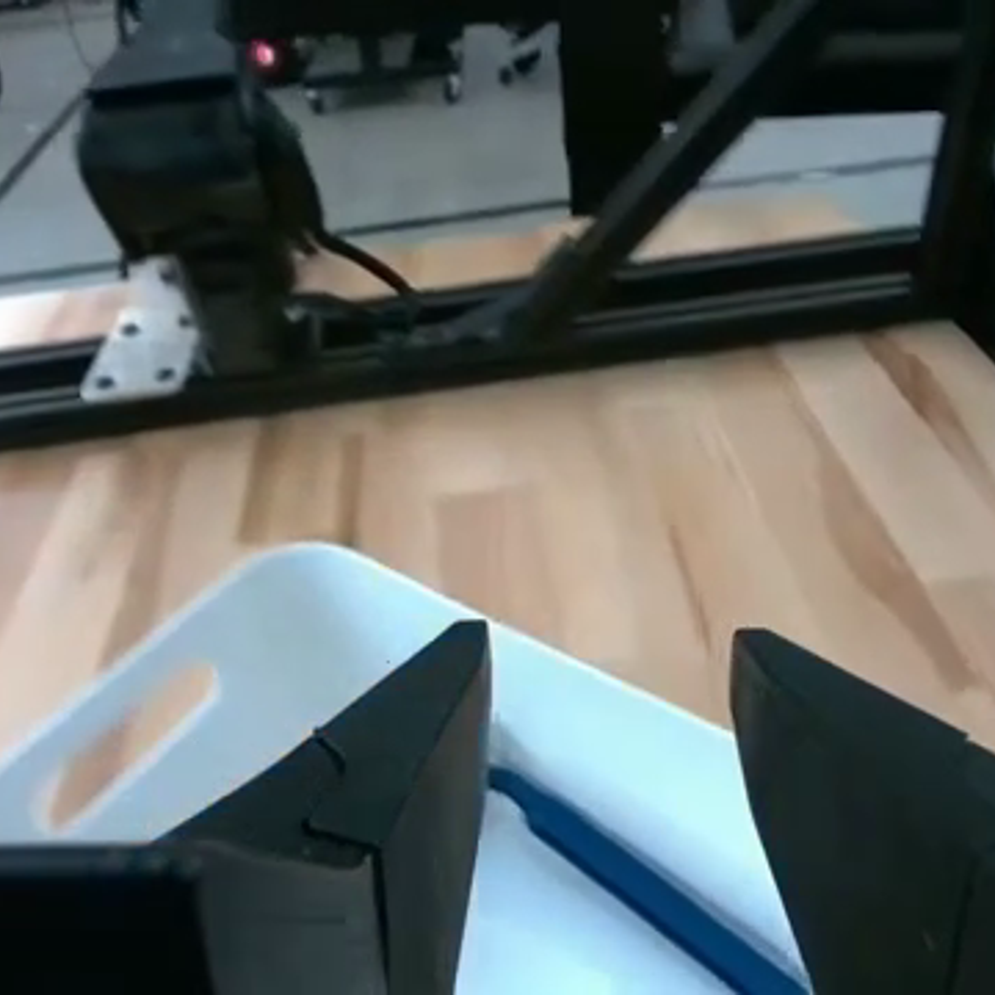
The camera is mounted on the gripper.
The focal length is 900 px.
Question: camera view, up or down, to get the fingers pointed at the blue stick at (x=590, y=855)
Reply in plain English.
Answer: To point right at the blue stick at (x=590, y=855), the image-frame shift for the gripper is down.

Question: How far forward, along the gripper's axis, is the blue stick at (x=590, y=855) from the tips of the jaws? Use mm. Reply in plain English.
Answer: The blue stick at (x=590, y=855) lies ahead of the gripper tips, along the gripper axis, by 99 millimeters.

